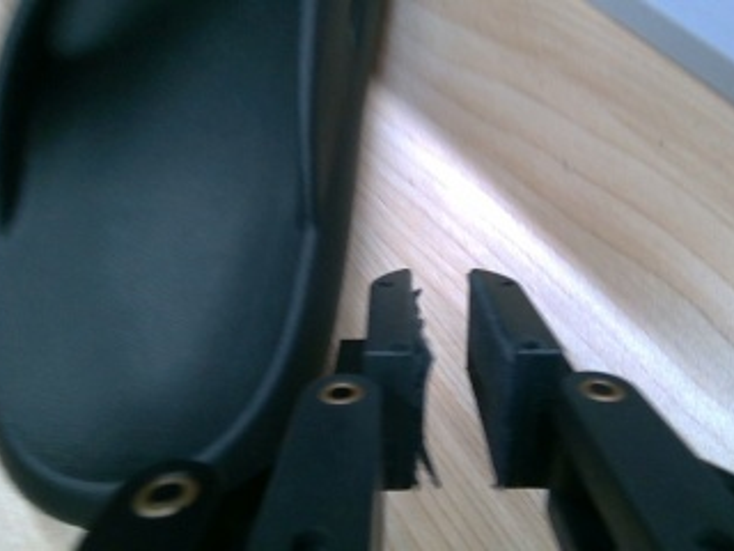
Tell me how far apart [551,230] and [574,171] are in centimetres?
2.3

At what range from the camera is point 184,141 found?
0.169 meters

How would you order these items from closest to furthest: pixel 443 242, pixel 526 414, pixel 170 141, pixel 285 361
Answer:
pixel 526 414 → pixel 285 361 → pixel 443 242 → pixel 170 141

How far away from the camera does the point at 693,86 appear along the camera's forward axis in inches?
6.27

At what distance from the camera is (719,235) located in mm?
140

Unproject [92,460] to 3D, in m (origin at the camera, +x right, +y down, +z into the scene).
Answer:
(-0.064, 0.044, 0.121)

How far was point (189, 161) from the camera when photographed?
6.55 inches

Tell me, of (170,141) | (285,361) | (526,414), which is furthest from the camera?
(170,141)

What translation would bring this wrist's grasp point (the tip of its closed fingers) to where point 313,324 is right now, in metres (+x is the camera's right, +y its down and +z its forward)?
(-0.030, 0.004, 0.020)

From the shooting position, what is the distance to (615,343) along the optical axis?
0.133m

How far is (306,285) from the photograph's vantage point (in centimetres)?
13.2

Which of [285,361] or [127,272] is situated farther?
[127,272]

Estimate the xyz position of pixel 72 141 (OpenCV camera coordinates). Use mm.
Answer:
(-100, -46, 175)

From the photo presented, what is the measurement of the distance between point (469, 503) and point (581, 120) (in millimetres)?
122

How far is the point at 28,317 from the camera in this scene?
14.8 cm

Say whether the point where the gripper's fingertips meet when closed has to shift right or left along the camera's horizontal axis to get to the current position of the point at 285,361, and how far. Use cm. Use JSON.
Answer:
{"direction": "left", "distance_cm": 3.6}

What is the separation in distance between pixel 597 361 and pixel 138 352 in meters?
0.125

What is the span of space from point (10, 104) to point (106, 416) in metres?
0.123

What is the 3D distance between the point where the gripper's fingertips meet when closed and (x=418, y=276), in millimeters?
35

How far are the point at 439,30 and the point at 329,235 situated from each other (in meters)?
0.093

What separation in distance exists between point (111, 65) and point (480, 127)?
128 mm

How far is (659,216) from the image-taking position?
14.5 centimetres

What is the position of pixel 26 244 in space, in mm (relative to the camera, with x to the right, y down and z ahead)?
(-107, -10, 163)

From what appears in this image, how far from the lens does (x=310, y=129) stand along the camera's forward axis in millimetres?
136

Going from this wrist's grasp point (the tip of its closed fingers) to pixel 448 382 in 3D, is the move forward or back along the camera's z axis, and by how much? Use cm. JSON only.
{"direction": "forward", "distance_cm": 2.2}

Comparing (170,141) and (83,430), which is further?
(170,141)

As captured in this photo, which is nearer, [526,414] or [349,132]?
[526,414]
